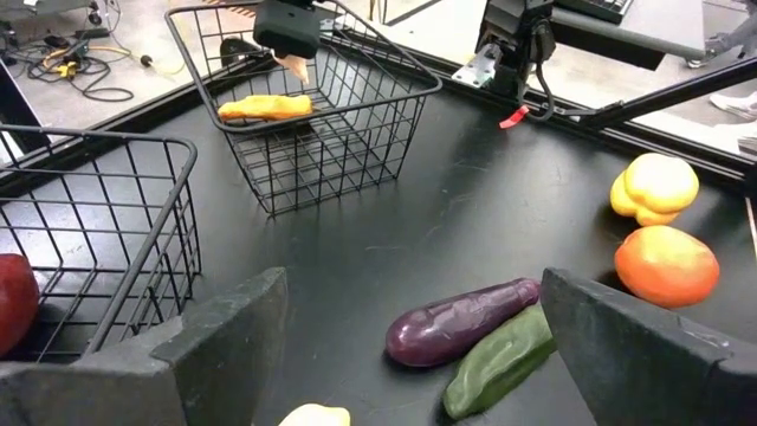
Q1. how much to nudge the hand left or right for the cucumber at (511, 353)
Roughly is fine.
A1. right by 9 centimeters

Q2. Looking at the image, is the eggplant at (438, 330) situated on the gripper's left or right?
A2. right

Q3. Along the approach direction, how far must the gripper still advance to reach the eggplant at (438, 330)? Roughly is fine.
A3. 15 centimeters

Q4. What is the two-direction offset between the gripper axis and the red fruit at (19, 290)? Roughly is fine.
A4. left by 26 centimeters; down by 8 centimeters

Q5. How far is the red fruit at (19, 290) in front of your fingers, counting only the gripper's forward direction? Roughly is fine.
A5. 14 centimeters

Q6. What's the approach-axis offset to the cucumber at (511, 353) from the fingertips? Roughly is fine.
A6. 14 centimeters

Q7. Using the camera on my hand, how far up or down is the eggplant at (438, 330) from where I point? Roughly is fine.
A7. down by 12 centimeters

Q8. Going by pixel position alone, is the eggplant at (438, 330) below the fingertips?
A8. yes

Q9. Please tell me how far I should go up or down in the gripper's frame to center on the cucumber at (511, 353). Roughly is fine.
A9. down by 14 centimeters

